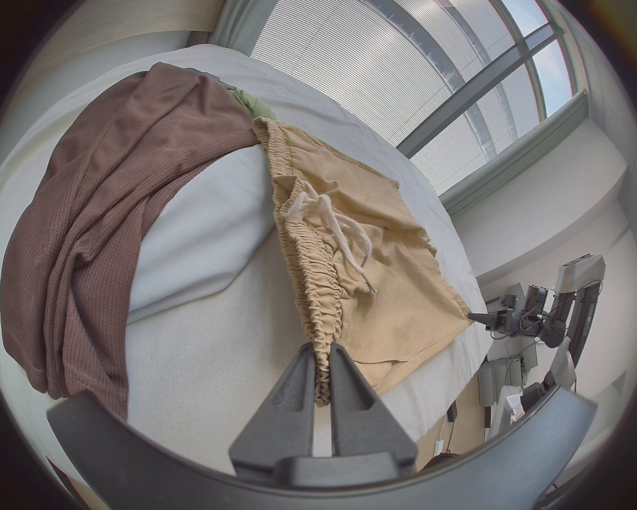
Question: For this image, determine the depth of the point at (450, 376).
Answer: 11.0 inches

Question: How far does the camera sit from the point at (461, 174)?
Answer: 52.4 inches

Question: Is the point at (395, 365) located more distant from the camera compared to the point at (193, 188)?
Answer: yep

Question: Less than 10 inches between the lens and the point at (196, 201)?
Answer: yep

